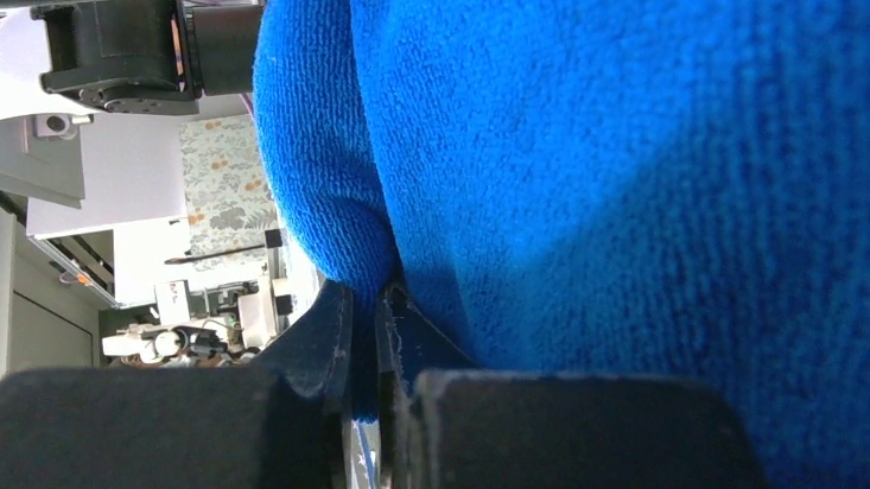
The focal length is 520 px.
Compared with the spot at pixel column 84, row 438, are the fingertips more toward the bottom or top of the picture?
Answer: top
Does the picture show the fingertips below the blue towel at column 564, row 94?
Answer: yes
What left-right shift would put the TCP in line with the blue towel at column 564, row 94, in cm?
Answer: right by 2.6
